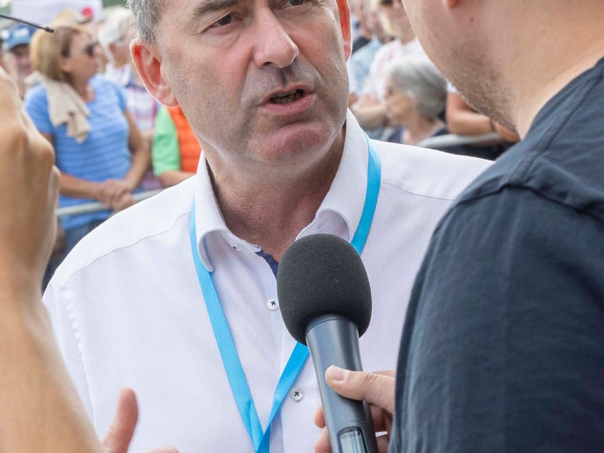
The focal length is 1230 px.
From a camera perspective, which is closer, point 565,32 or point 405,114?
point 565,32

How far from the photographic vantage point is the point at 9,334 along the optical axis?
4.16 ft

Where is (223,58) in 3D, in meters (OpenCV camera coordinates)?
(-0.17, -0.35, 2.62)

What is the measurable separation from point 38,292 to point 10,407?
14cm

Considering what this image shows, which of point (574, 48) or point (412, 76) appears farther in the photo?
point (412, 76)

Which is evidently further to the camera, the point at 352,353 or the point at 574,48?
the point at 352,353

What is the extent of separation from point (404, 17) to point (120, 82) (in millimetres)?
4635

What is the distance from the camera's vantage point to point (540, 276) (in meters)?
1.17

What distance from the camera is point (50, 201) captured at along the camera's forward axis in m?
1.35

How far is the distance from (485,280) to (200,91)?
1.55 m

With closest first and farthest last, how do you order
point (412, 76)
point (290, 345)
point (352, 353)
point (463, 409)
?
1. point (463, 409)
2. point (352, 353)
3. point (290, 345)
4. point (412, 76)

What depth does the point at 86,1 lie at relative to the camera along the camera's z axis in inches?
569

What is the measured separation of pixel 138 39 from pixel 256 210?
1.82 feet

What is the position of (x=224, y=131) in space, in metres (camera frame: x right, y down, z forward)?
(-0.16, -0.20, 2.60)

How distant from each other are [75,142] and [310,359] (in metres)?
6.97

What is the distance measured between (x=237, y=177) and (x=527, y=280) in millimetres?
1500

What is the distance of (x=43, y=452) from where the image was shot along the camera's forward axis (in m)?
1.22

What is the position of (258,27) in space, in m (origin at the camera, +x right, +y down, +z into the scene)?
(-0.09, -0.42, 2.61)

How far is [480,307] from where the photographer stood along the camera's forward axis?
1185mm

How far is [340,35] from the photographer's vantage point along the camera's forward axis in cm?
268

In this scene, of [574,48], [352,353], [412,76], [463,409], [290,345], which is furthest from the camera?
[412,76]

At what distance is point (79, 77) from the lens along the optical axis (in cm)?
904

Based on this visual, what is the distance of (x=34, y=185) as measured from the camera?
133 centimetres
